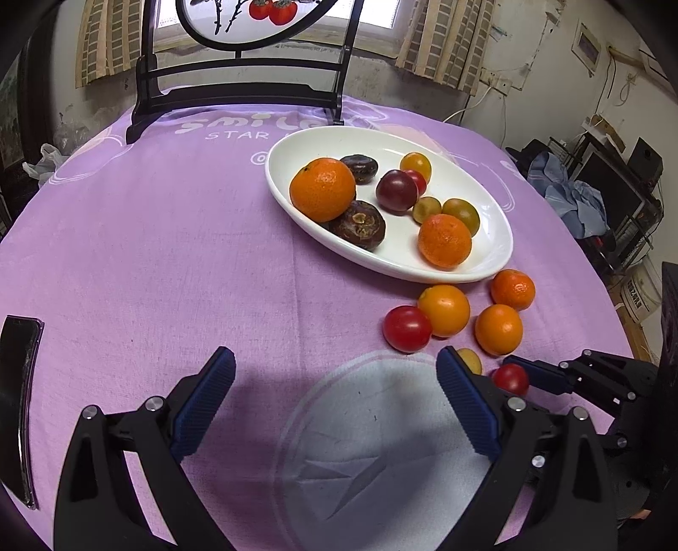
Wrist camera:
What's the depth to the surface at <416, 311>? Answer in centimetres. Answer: 15.0 cm
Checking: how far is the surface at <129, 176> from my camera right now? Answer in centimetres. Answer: 21.3 cm
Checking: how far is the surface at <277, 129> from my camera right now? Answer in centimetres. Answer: 31.2 cm
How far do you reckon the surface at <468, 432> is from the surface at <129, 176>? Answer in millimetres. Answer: 364 mm
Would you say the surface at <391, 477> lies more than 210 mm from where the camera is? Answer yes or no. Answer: no
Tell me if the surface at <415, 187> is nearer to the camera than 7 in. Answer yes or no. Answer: no
